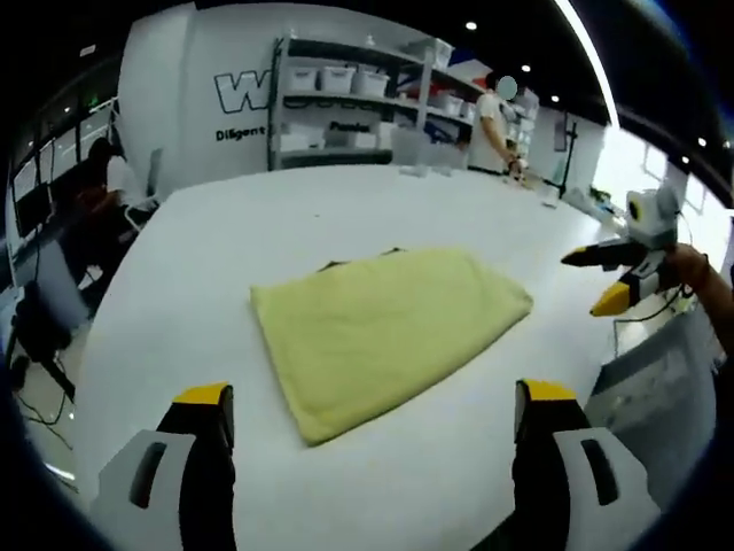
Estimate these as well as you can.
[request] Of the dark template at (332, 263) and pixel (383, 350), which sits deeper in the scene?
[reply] The dark template at (332, 263).
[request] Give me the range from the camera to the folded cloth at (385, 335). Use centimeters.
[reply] 26.5 cm.
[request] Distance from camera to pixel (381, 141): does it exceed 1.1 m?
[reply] Yes.
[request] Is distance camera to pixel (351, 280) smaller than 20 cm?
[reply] No.
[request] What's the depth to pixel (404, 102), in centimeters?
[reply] 200.9 cm.
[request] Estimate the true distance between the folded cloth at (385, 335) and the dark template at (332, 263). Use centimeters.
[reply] 15.9 cm.
